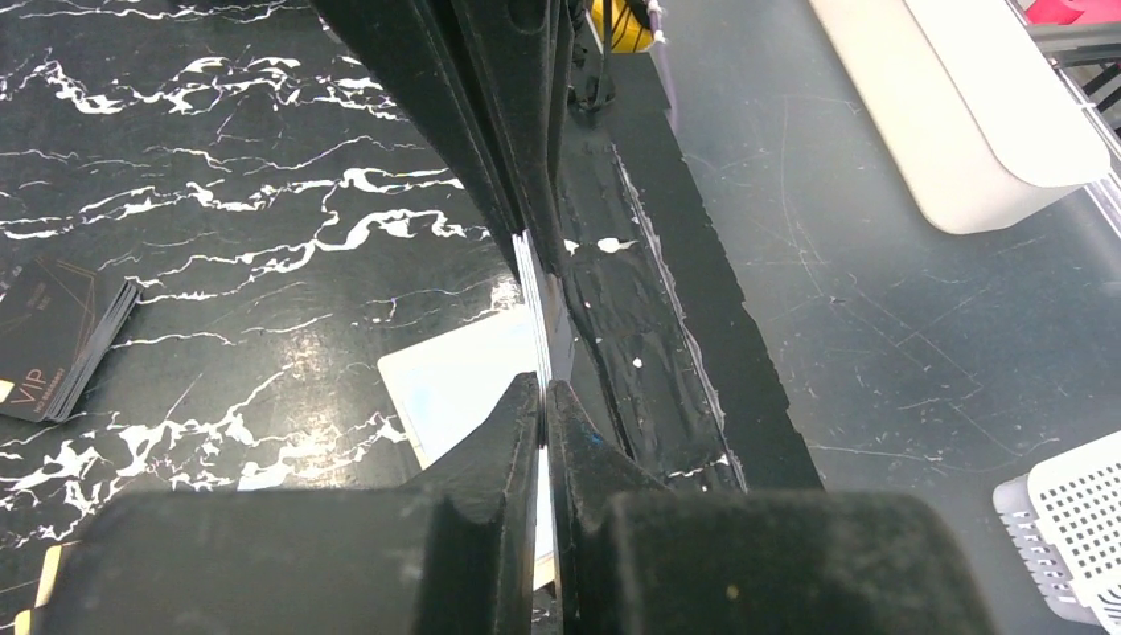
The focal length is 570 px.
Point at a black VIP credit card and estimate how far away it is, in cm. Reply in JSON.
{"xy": [64, 307], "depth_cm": 32.0}
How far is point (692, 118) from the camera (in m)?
0.477
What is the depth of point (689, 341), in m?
0.395
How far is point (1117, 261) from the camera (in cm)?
49.6
